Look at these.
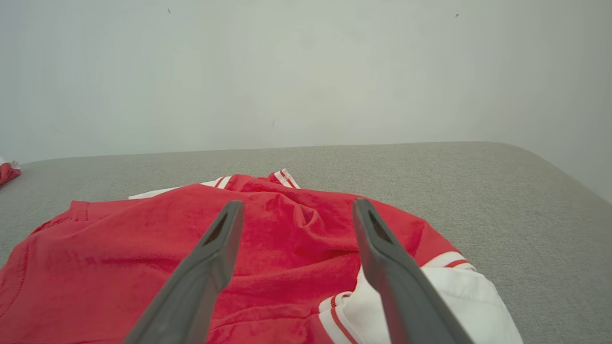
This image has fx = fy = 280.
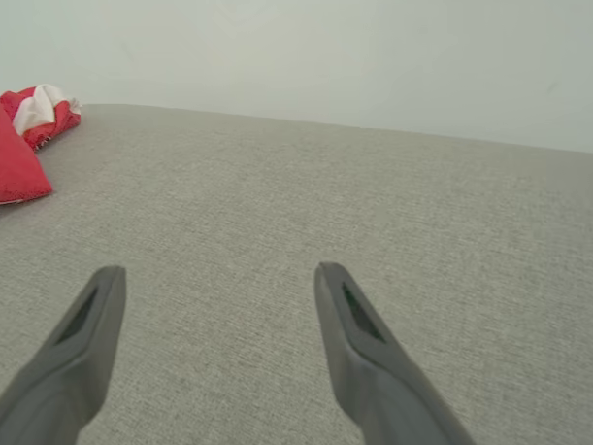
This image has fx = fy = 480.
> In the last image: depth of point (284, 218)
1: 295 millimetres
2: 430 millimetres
1
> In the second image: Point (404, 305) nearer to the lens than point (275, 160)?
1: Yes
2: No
1
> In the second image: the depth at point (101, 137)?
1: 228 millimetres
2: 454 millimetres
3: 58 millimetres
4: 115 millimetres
2
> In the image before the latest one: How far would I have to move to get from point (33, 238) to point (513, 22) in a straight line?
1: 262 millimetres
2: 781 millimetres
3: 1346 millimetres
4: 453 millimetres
2
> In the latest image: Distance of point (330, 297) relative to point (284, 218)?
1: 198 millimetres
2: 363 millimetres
1
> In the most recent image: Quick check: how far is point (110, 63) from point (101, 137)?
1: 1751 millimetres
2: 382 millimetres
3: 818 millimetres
2
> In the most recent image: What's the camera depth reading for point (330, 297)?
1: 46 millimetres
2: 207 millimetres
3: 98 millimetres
3
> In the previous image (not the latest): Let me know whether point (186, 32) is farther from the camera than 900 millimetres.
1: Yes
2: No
2
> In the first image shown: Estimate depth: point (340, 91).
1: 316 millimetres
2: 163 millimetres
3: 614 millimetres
3
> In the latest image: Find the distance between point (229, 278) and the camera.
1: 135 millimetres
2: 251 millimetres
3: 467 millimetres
2
